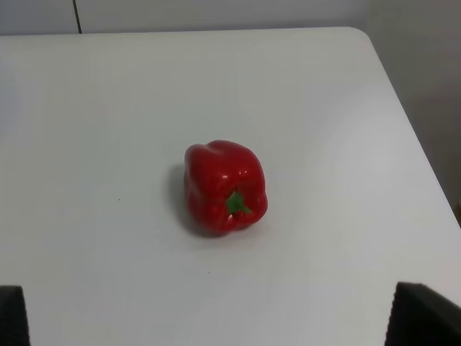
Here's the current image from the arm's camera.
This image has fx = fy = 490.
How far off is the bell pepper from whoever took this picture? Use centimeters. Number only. 41.7
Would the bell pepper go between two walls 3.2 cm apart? nope
